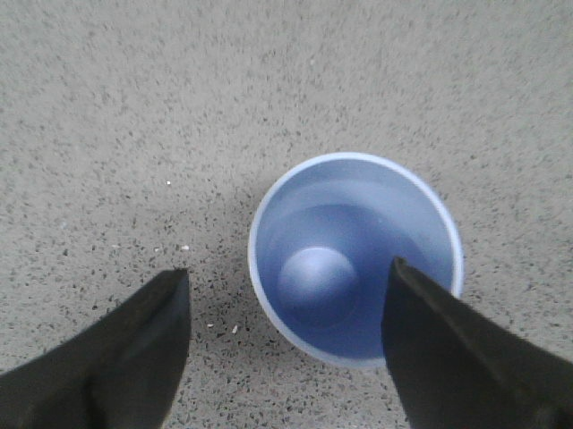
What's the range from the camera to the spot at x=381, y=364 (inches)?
5.6 inches from the camera.
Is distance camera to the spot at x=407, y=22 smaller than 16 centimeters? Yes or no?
No
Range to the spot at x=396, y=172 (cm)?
About 17.1 centimeters.
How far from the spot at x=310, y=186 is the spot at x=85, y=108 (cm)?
~18.1 centimeters
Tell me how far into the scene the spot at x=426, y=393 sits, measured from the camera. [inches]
3.7 inches.
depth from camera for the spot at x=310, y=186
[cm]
18.7 centimeters.
